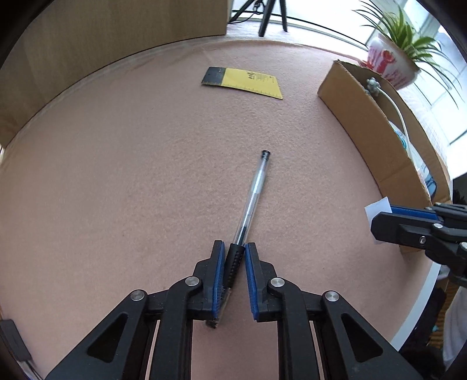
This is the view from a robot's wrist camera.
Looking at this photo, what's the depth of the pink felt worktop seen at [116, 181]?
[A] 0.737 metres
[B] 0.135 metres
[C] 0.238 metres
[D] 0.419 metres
[B]
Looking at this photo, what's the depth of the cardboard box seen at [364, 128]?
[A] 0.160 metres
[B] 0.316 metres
[A]
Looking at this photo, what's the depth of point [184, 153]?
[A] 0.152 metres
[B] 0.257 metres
[A]
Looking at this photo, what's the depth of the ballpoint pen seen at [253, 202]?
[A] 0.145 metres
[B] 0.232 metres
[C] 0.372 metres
[A]
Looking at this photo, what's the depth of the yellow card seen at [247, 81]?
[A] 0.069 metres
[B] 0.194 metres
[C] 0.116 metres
[B]
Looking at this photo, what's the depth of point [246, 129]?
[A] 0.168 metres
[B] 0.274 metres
[A]
